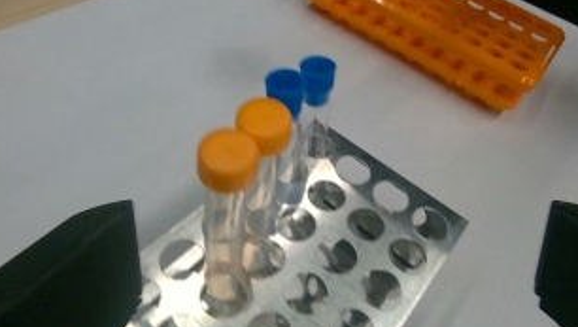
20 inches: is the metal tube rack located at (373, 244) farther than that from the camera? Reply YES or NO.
NO
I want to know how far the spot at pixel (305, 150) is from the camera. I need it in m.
0.217 meters
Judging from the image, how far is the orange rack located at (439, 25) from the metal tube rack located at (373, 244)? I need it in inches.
10.5 inches
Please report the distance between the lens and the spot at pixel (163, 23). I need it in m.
0.391 meters
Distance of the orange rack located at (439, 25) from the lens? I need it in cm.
37.4 centimeters
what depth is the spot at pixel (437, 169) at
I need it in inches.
12.8 inches
